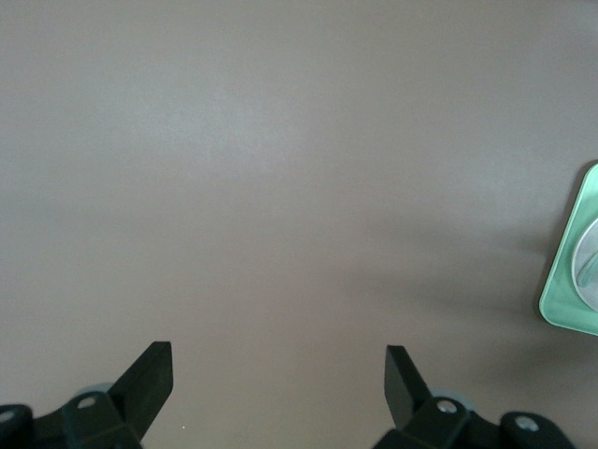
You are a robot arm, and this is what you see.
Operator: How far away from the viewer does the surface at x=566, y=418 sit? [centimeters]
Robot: 60.2 centimeters.
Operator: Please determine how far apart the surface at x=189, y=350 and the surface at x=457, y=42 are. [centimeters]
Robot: 65.4 centimeters.
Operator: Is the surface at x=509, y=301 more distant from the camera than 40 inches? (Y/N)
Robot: N.
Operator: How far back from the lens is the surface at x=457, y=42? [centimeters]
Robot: 52.9 centimeters.
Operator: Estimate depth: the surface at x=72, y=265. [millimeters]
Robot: 620 millimeters.
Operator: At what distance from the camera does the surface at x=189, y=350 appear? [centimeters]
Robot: 62.9 centimeters.
